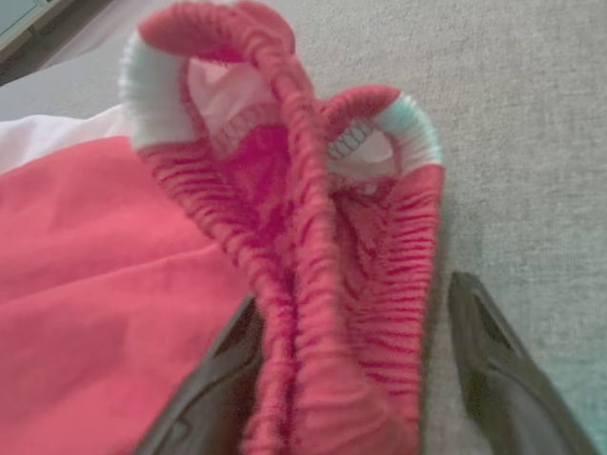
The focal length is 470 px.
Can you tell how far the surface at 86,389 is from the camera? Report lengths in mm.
about 108 millimeters
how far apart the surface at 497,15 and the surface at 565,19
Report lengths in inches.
about 0.9 inches
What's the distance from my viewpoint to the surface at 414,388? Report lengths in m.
about 0.082 meters
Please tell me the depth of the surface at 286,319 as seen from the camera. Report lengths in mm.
about 87 millimeters
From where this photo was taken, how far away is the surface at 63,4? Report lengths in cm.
about 225.1 centimeters
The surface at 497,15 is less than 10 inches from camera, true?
yep
